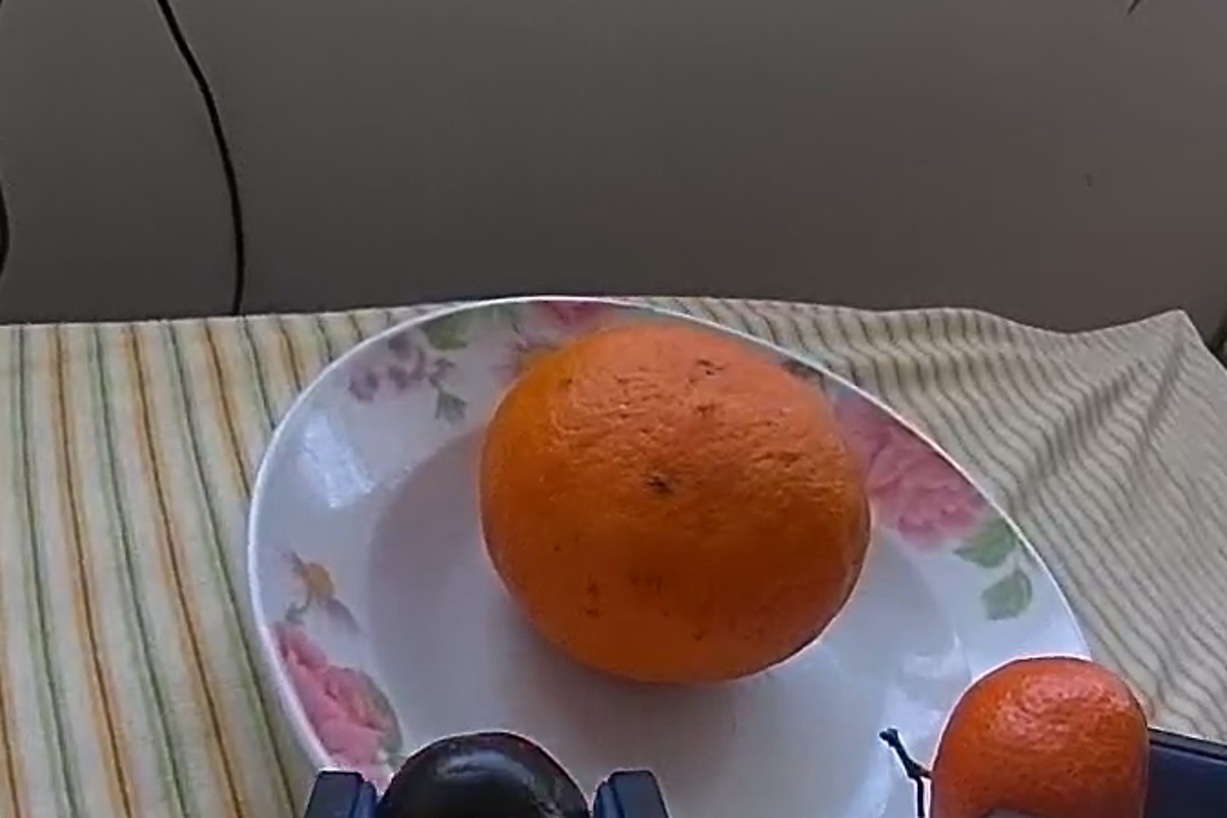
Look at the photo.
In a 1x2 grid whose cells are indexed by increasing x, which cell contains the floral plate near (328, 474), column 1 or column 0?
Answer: column 0
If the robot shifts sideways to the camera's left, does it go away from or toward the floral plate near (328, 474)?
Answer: toward
